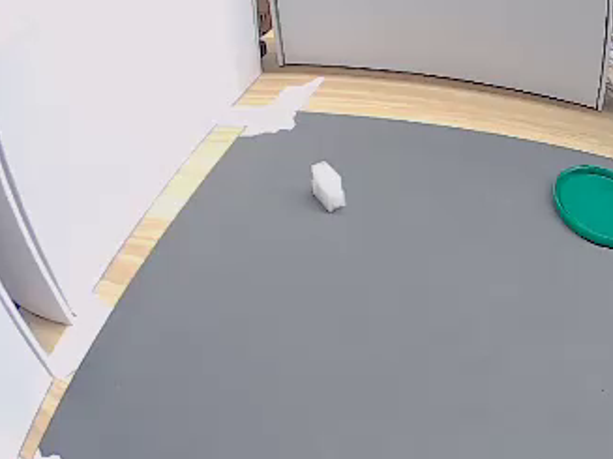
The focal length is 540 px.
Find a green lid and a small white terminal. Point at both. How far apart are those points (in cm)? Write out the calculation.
Green lid: at (606, 208), depth: about 33.5 cm
Small white terminal: at (328, 184), depth: about 34.5 cm
Offset in the image plane: about 19.8 cm
Depth offset = 34.5 - 33.5 = 1.0 cm
Total distance = sqrt(offset in the image plane^2 + depth offset^2) = sqrt(19.8^2 + 1.0^2) = 19.8 cm
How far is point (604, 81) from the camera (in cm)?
41.8
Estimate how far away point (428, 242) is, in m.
0.33
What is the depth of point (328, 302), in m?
0.30
